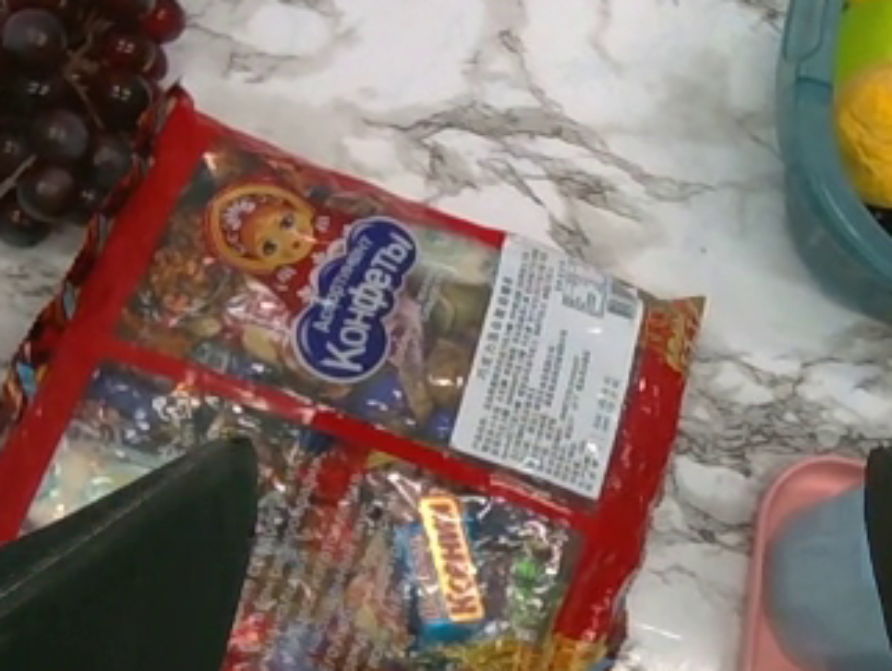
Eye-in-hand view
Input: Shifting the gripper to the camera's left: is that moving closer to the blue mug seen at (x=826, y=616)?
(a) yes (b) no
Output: b
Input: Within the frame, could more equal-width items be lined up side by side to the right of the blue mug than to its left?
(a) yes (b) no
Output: b
